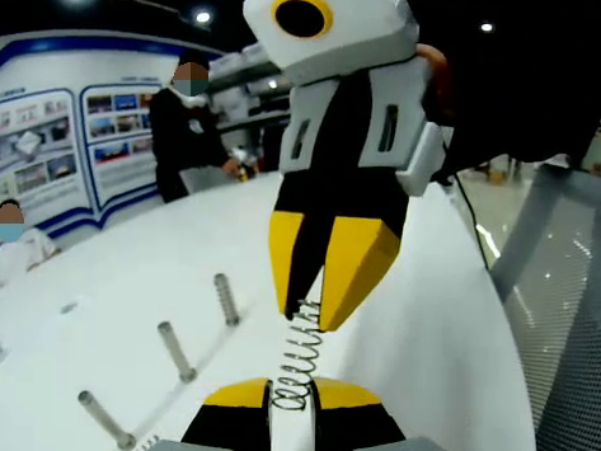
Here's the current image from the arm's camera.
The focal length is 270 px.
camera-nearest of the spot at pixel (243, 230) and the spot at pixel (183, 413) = the spot at pixel (183, 413)
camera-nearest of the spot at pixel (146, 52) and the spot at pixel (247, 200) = the spot at pixel (247, 200)
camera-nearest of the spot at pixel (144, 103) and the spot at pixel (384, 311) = the spot at pixel (384, 311)
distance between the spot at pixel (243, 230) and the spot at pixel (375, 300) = 14.9 inches
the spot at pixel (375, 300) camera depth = 11.0 inches
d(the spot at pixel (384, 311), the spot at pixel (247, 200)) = 29.5 inches
